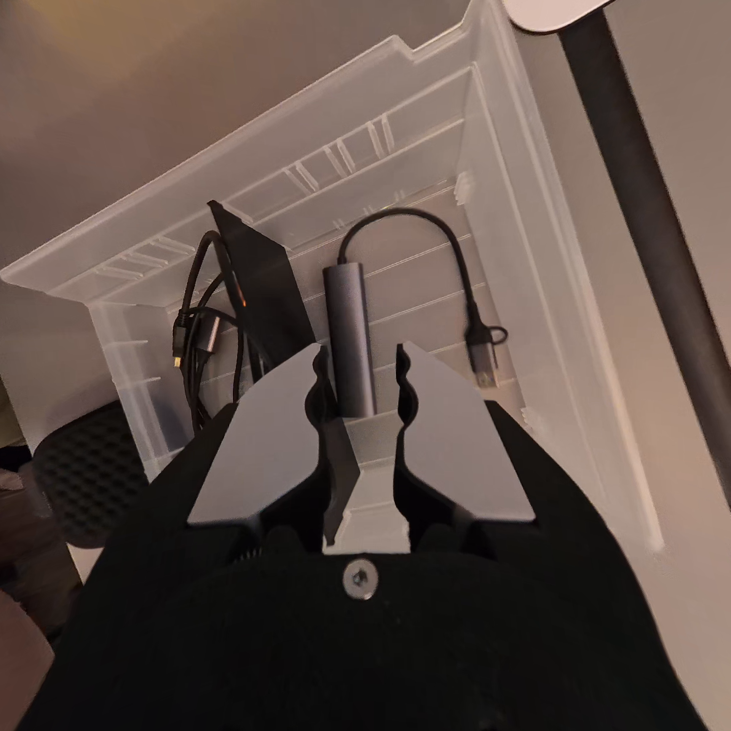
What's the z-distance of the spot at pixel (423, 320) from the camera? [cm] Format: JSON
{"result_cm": 22.2}

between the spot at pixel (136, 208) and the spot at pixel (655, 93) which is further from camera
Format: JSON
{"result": "spot at pixel (655, 93)"}

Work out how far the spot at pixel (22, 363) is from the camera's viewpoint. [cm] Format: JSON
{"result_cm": 32.4}

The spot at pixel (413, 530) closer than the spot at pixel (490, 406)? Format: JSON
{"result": false}

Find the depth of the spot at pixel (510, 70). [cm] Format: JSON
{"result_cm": 10.6}

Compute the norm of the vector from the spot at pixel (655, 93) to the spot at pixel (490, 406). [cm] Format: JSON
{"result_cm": 23.0}

